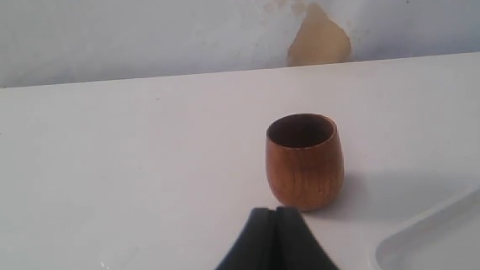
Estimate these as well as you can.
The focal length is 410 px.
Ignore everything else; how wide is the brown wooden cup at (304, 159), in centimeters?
The span of the brown wooden cup at (304, 159) from edge to edge is 7.2 centimeters.
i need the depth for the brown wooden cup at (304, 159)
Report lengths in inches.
The range from the camera to the brown wooden cup at (304, 159) is 14.1 inches.
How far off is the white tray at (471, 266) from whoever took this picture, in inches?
The white tray at (471, 266) appears at a camera distance of 12.6 inches.
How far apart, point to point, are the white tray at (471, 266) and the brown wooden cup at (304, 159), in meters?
The segment joining the white tray at (471, 266) and the brown wooden cup at (304, 159) has a length of 0.151 meters.
